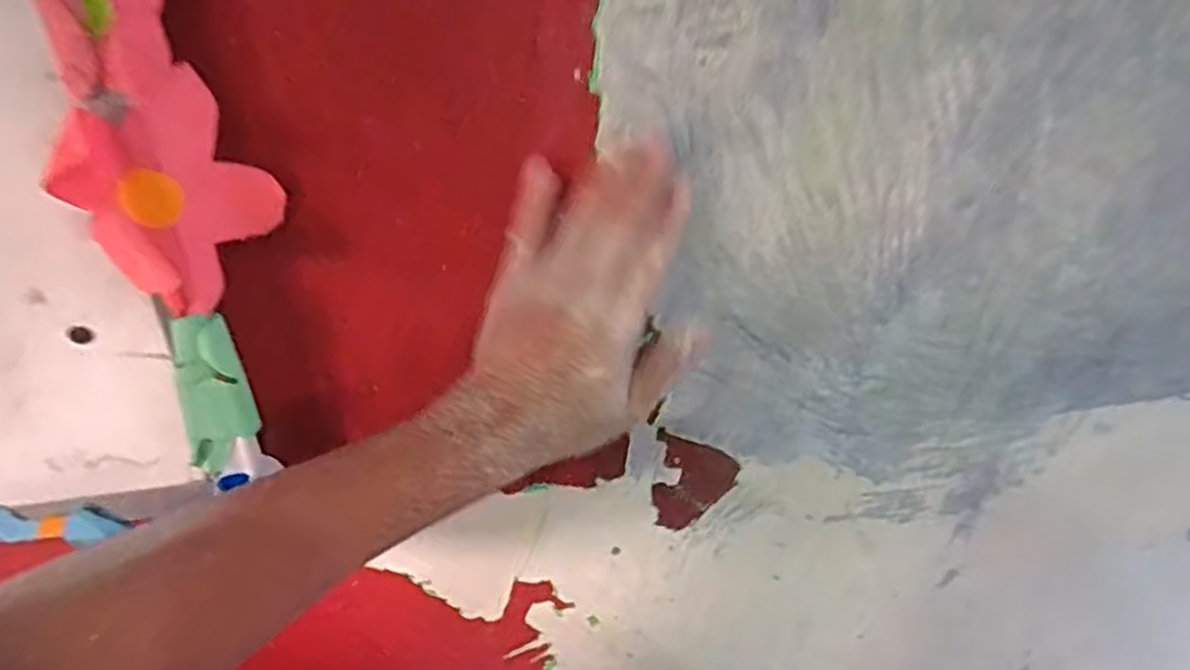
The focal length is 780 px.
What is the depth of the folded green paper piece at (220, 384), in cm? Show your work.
Opposite edges: (184, 316), (216, 476)
True span ≈ 7.8 cm
Apparent span = √((216 - 184)² + (476 - 316)²) = 163 px
Distance from the camera = focal length · true span / apparent span = 780 · 7.8 / 163 = 37.3 cm
